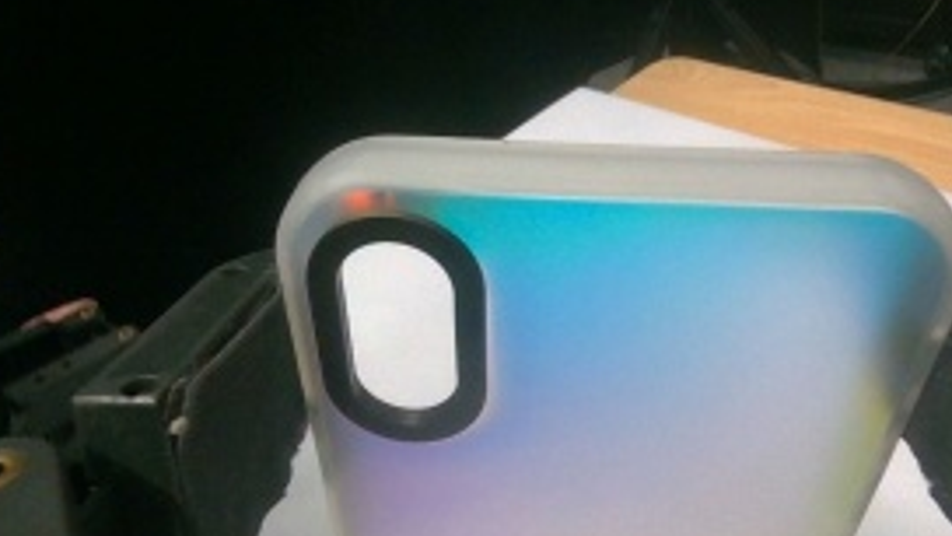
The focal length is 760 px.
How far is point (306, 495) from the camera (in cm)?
35.7
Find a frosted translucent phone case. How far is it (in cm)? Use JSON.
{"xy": [621, 359], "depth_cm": 7.8}
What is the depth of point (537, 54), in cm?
135.2
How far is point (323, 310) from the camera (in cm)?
7.7
